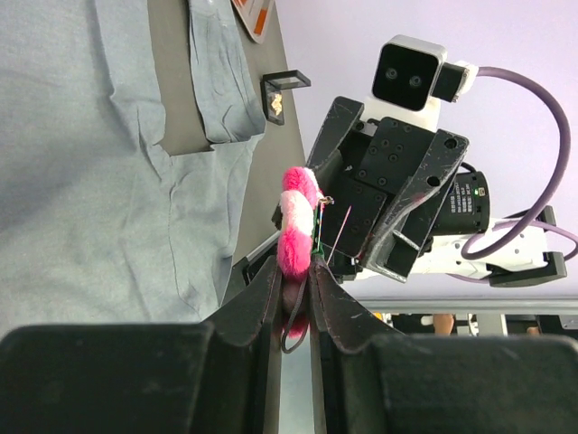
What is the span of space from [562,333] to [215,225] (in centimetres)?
87.8

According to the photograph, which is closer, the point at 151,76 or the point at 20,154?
the point at 20,154

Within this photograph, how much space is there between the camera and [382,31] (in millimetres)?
709

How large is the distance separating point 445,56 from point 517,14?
0.55 m

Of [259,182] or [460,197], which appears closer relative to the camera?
[460,197]

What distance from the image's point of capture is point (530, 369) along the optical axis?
0.103ft

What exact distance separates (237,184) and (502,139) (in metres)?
0.54

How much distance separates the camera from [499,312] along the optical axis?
2.628ft

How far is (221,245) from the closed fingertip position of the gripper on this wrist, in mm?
326

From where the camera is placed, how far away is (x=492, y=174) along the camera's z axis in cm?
72.2

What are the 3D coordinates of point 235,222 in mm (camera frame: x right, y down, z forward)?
(-81, 7, 491)

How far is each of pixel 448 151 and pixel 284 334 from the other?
0.530 feet

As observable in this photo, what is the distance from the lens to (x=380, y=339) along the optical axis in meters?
0.04

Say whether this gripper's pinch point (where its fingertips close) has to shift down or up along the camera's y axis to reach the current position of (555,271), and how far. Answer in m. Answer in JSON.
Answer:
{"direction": "down", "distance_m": 0.046}

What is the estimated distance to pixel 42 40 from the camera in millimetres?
280

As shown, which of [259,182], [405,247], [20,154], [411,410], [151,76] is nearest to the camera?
[411,410]

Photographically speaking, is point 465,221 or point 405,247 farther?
point 465,221

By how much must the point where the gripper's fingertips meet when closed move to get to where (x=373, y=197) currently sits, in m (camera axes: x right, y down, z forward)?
(0.052, -0.032, 0.086)

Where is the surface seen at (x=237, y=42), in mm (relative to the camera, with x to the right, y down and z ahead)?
(-84, -266, 532)

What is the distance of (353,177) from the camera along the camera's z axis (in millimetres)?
241

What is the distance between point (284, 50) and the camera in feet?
2.54

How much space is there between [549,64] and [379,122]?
60.4 centimetres

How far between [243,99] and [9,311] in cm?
42.2

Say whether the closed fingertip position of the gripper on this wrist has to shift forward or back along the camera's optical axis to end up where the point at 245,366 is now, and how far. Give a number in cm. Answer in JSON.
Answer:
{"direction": "back", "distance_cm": 10.1}

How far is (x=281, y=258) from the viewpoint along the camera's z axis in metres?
0.13

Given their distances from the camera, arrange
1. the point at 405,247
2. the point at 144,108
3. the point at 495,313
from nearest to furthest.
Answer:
the point at 405,247 < the point at 144,108 < the point at 495,313

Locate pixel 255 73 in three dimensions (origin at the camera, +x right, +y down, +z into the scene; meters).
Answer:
(-0.068, -0.255, 0.624)
